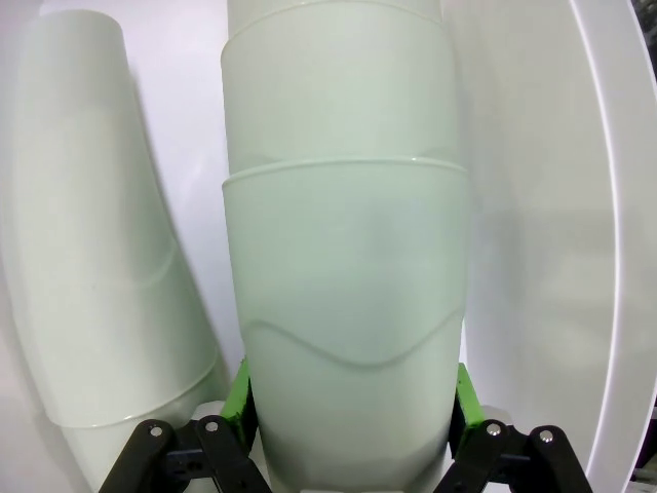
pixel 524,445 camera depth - 8.6cm
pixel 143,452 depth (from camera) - 8.1cm
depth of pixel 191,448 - 8.9cm
